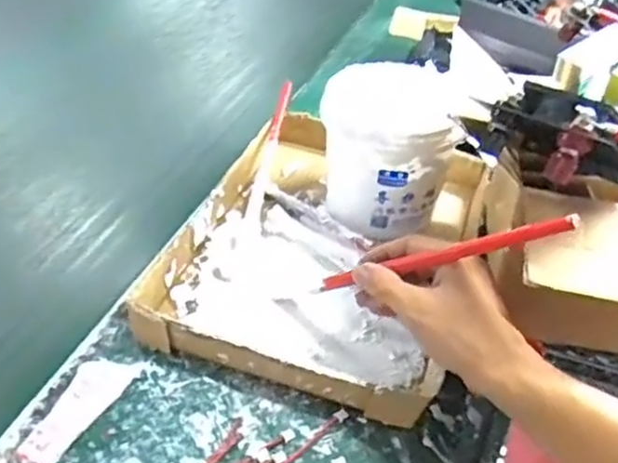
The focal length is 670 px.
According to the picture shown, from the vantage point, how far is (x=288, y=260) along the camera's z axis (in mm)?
588

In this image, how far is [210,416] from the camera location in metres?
0.47

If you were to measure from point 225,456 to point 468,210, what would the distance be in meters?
0.33

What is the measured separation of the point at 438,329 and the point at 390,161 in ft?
0.60

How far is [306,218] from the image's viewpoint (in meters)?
0.62

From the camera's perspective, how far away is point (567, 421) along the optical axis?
0.37 m

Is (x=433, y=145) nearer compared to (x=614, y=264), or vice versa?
(x=614, y=264)

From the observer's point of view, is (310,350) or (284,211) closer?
(310,350)

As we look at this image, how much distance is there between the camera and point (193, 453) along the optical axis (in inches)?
17.56

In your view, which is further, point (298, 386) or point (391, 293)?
point (298, 386)

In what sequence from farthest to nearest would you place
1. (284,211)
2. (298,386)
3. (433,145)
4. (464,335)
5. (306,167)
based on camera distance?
(306,167) > (284,211) > (433,145) > (298,386) > (464,335)

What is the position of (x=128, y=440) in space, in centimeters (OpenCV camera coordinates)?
(-12.2, 14.2, 45.3)

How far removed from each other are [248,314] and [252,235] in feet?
0.29

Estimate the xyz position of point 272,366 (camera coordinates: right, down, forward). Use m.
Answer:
(-0.026, 0.096, 0.476)

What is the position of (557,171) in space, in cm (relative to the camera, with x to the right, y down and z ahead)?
(14.5, -3.5, 39.6)

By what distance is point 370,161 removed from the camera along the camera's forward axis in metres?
0.56

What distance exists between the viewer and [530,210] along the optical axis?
1.473 feet

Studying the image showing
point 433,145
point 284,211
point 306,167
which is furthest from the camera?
point 306,167

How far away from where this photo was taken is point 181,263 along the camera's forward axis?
57.0 cm

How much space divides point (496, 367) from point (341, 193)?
261mm

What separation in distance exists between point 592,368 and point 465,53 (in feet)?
0.87

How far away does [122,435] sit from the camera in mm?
455

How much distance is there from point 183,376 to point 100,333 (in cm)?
8.3
